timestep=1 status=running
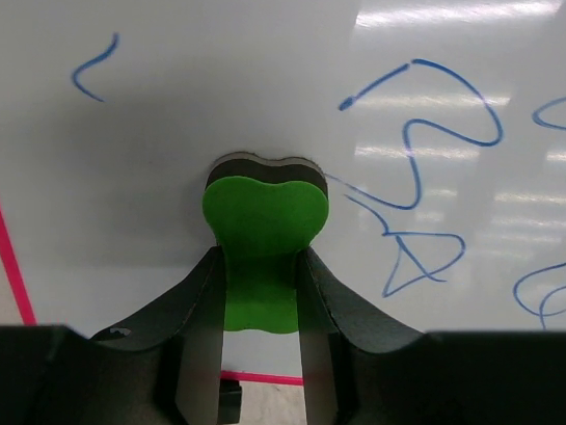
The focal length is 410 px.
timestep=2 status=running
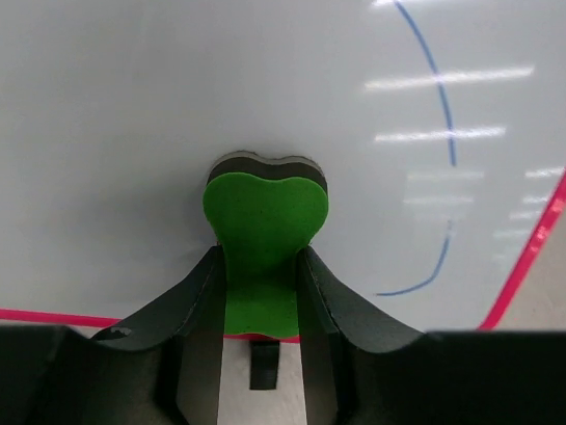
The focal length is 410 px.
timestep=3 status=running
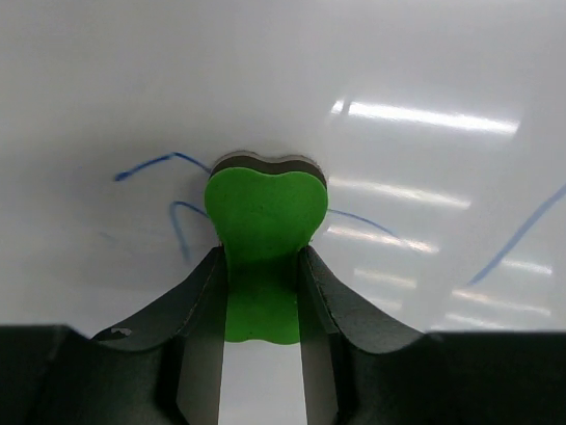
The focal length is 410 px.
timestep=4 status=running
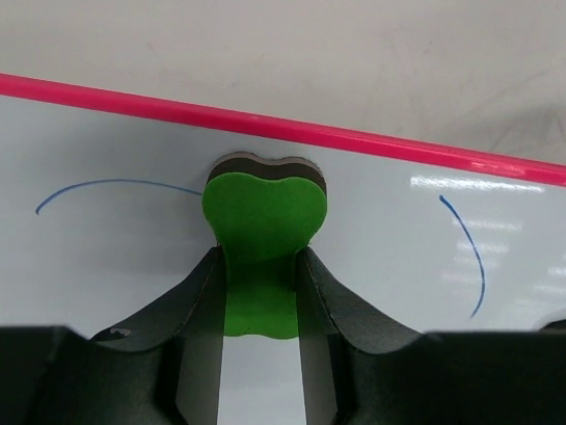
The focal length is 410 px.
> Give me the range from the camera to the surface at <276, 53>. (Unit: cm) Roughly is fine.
33 cm
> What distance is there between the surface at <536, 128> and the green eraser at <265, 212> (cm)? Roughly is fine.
33 cm
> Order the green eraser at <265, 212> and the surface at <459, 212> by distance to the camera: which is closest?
The green eraser at <265, 212>
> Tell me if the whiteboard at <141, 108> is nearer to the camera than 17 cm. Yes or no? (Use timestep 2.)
Yes
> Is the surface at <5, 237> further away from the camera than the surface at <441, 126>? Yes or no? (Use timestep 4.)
No
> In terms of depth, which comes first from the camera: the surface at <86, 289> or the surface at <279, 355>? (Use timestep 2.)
The surface at <86, 289>
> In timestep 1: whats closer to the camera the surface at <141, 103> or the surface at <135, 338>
The surface at <135, 338>
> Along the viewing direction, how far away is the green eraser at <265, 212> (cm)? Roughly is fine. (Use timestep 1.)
13 cm
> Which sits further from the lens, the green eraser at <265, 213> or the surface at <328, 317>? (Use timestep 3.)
The green eraser at <265, 213>
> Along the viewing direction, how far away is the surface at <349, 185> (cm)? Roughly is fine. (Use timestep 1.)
14 cm
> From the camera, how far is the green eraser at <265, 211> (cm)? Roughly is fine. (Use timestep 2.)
13 cm
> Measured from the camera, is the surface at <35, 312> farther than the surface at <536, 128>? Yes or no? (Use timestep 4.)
No
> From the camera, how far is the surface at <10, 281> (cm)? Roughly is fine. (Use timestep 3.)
15 cm
